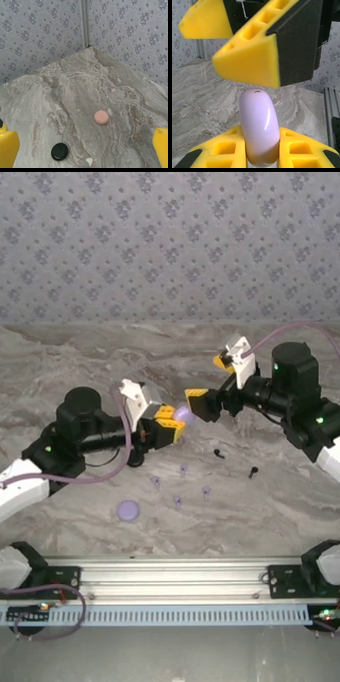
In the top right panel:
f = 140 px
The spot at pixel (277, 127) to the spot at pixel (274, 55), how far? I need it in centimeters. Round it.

About 4 centimeters.

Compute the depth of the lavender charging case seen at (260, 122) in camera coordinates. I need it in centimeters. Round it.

Its depth is about 7 centimeters.

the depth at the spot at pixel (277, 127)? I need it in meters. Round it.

The spot at pixel (277, 127) sits about 0.07 meters away.

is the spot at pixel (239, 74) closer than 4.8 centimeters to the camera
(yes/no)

no

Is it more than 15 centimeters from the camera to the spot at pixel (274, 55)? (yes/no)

no

